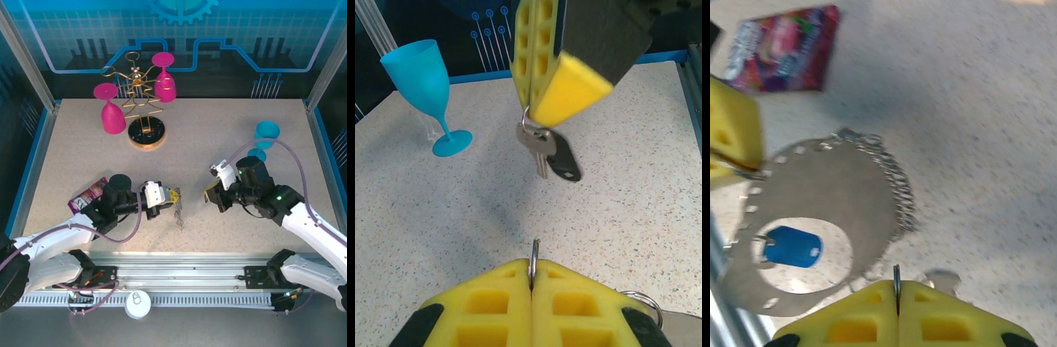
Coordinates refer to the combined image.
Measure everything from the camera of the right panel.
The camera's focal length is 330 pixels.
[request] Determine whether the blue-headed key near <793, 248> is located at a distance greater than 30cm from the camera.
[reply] No
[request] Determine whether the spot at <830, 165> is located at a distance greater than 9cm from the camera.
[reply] Yes
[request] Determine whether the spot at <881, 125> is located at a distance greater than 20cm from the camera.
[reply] Yes
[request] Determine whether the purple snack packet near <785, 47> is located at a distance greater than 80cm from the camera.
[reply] No
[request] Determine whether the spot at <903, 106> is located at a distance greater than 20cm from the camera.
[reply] Yes
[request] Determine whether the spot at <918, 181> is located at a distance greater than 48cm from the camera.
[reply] No
